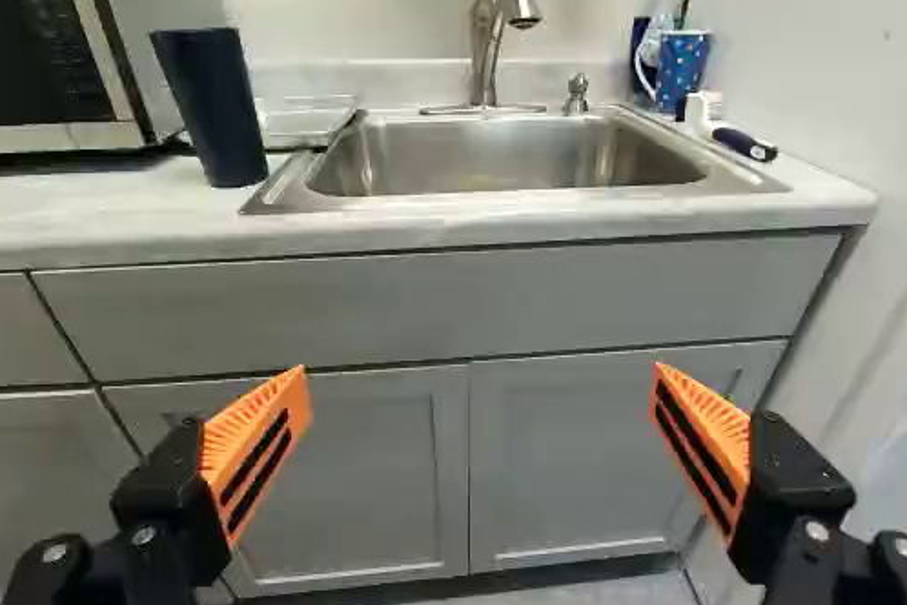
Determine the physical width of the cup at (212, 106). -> 8.1 centimeters
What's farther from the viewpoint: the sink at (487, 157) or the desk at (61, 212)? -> The sink
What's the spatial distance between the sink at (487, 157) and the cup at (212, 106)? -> 51.7 centimeters
